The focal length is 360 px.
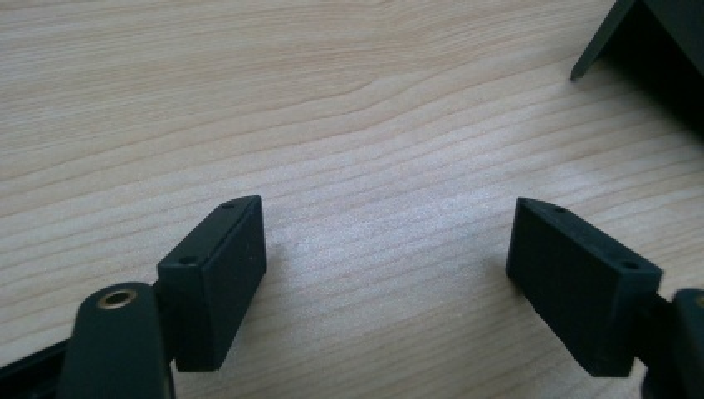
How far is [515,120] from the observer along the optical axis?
13.6cm

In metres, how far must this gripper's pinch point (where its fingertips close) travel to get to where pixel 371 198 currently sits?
0.010

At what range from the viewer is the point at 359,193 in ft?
0.395

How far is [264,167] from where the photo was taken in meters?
0.125

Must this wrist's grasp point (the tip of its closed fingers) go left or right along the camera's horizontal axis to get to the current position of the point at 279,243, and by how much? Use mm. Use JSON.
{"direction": "left", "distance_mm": 32}

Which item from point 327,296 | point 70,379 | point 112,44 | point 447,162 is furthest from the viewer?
point 112,44

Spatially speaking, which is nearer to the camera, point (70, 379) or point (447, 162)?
point (70, 379)

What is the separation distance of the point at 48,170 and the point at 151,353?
109 mm

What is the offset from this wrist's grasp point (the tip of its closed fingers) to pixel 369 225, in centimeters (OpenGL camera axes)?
(-0.4, -0.1, -0.2)

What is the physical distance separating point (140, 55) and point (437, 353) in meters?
0.160

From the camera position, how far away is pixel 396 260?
0.361 ft

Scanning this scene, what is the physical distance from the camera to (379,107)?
138mm

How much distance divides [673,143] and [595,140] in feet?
0.094

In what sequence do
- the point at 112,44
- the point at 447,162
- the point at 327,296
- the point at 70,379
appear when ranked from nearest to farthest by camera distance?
1. the point at 70,379
2. the point at 327,296
3. the point at 447,162
4. the point at 112,44

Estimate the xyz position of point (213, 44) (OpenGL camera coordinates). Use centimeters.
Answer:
(-5.9, 6.7, -15.3)

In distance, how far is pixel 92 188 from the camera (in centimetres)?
12.0

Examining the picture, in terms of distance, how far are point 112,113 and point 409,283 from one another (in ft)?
0.409

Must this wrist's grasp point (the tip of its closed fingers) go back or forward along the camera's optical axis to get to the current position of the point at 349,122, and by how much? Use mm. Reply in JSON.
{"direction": "forward", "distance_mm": 21}

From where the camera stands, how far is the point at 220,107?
0.137 metres

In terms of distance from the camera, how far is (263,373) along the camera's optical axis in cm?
9.5

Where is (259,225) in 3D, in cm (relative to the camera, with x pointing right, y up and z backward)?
(-2.3, -0.6, -8.9)

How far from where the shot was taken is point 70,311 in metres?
0.101

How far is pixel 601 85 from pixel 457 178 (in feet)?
0.259

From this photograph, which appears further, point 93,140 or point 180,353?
point 93,140

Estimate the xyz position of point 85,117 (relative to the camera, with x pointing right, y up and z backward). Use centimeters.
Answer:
(-10.0, 3.1, -13.4)
